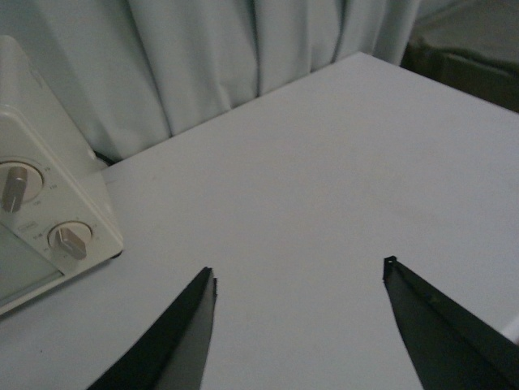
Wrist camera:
Check the distance from my fingertips to the oven located at <49, 220>. Tell me briefly.
Answer: Distance from the claw tips to the oven located at <49, 220> is estimated at 260 mm.
